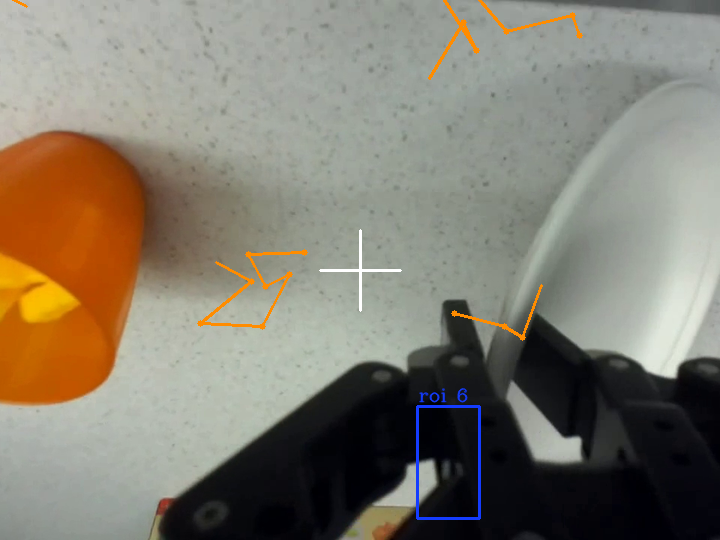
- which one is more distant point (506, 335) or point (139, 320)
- point (139, 320)
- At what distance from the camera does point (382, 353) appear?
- about 30.2 cm
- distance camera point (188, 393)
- about 33.2 cm
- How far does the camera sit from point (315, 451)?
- about 10.9 cm
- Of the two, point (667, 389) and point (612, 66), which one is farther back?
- point (612, 66)
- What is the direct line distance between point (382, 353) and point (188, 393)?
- about 12.1 cm
